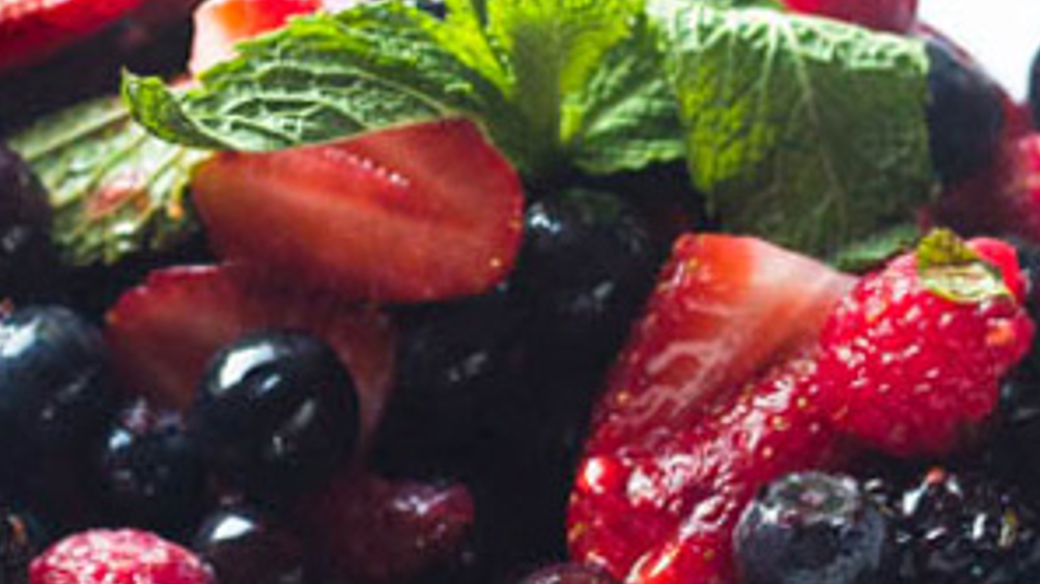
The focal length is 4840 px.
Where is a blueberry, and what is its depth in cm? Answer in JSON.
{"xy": [278, 414], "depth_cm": 40.6}
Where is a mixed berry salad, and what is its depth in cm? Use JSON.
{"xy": [351, 257], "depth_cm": 41.9}
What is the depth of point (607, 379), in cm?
41.7
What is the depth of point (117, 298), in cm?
42.6
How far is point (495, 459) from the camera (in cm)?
42.3
